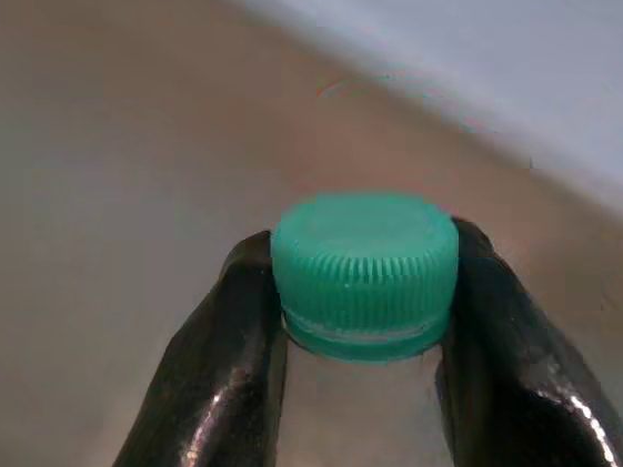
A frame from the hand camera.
The estimated distance from the surface at (440, 244) to the surface at (399, 361) is twenty millimetres.
Seen from the camera, the surface at (468, 237) lies at a depth of eighty millimetres.
The Euclidean distance from the surface at (470, 328) to the surface at (468, 237) measures nineteen millimetres.
The z-distance from the camera to the surface at (301, 237) is seventy-one millimetres.
The estimated depth of the surface at (470, 328) from the camera is sixty-seven millimetres.
